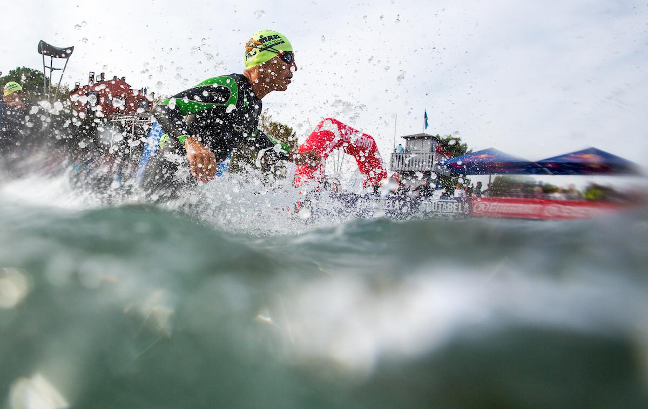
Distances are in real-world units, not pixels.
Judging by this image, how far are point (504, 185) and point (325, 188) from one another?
6.17m

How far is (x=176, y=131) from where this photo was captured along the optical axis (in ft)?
8.06

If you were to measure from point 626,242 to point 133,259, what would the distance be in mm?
1383

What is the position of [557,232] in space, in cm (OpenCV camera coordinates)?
(78, 9, 126)

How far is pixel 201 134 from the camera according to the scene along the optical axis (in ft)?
8.68

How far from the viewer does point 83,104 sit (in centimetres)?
366

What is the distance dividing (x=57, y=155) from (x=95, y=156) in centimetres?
30

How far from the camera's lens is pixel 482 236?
4.33 feet

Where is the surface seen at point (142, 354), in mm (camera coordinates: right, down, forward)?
(-418, 347, 876)

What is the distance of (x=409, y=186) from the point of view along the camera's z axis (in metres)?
9.93

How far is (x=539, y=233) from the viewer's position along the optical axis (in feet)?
4.21

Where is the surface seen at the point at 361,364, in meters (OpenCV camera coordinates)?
(0.08, 0.36, 0.84)

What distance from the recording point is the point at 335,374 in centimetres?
84

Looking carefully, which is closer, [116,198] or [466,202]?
[116,198]

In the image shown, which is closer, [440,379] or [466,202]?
[440,379]

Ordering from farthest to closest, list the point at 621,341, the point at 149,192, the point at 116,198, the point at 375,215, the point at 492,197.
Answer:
1. the point at 492,197
2. the point at 375,215
3. the point at 149,192
4. the point at 116,198
5. the point at 621,341

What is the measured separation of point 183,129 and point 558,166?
6644 millimetres

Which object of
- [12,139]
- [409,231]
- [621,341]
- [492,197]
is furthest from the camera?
[492,197]

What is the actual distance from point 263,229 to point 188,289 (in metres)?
1.31

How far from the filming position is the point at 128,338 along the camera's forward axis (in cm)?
90

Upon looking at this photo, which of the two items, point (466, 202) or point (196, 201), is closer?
point (196, 201)

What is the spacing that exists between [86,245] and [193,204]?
45.6 inches

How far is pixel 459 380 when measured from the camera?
2.58 ft
